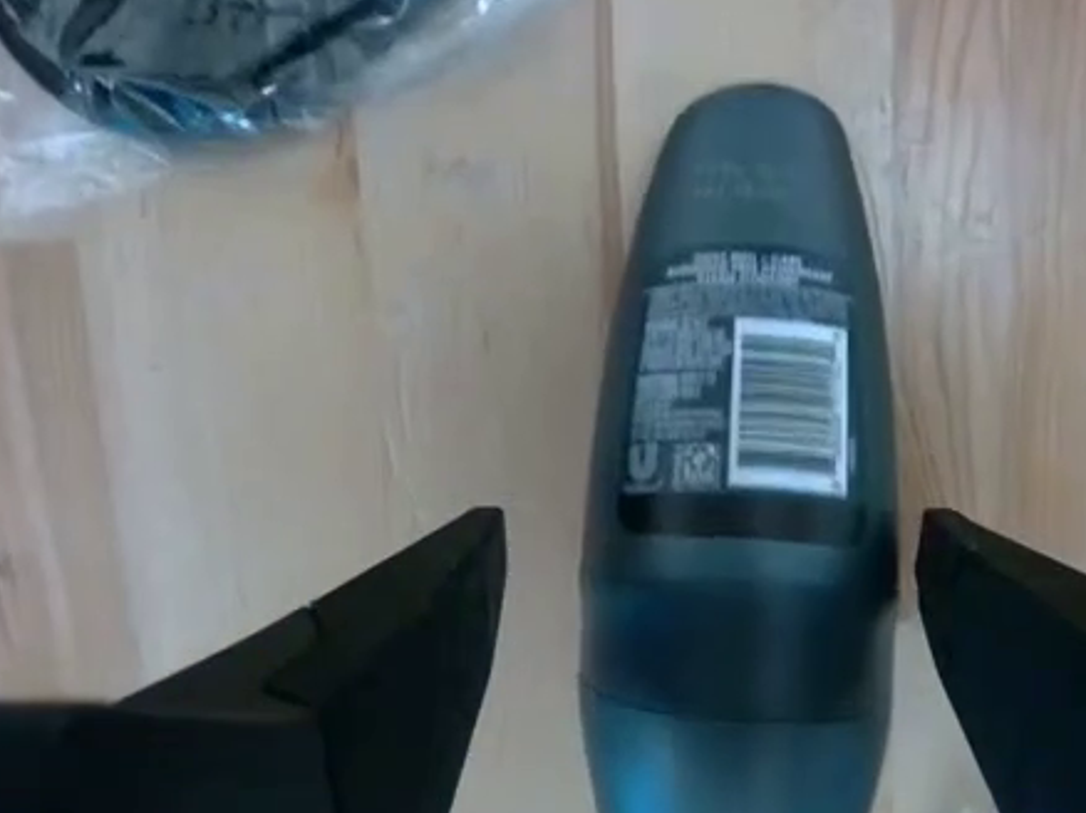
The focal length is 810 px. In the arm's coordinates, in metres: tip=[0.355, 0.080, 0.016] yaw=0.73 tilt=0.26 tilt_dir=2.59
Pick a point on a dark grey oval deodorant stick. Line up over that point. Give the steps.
Dark grey oval deodorant stick: at (742, 558)
Spot straight below the gripper: (712, 539)
Offset right in the image ≈ 0.003 m
Offset up in the image ≈ 0.001 m
Image right, in the arm's axes = (cos(yaw), sin(yaw)) = (cos(0.73), sin(0.73)) = (0.745, 0.667)
Image up, in the arm's axes = (-sin(yaw), cos(yaw)) = (-0.667, 0.745)
Move = offset right × image right + offset up × image up = 0.003 × (0.745, 0.667) + 0.001 × (-0.667, 0.745) = (0.002, 0.003) m
Goal = tip + move = (0.355, 0.080) + (0.002, 0.003) = (0.357, 0.083) m
Length of the move = √(0.002² + 0.003²) = 0.004 m
Lined up before moving (within 0.02 m)? 0.004 < 0.02, so yes
